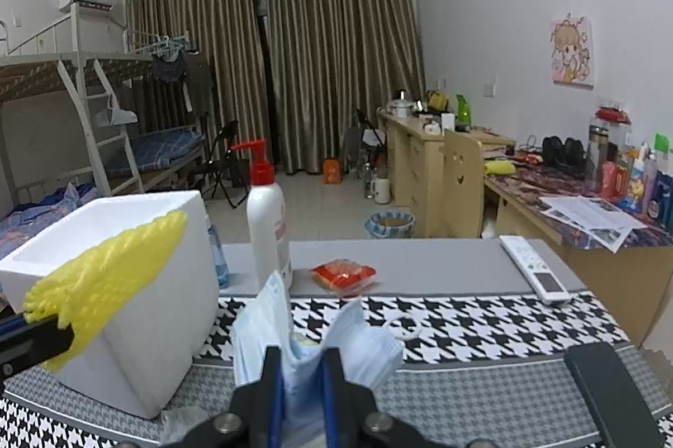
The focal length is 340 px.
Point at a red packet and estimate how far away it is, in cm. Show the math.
Location: (344, 275)
Opposite edges: (311, 277), (373, 277)
Size in pixels = 373 - 311 = 62 px
Actual size ~ 8.5 cm
Distance = focal length * actual size / size in pixels = 340 * 8.5 / 62 = 46.6 cm
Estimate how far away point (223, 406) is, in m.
0.298
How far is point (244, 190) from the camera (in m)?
3.441
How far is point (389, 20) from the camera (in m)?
2.890
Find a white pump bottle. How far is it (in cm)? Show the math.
Location: (266, 223)
Opposite edges: (248, 219), (285, 212)
Size in pixels = sqrt((285 - 248)**2 + (219 - 212)**2) = 38 px
Actual size ~ 4.5 cm
Distance = focal length * actual size / size in pixels = 340 * 4.5 / 38 = 40.3 cm
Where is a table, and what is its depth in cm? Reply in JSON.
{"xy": [468, 336], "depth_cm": 34.8}
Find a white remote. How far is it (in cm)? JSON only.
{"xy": [535, 268], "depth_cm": 41.6}
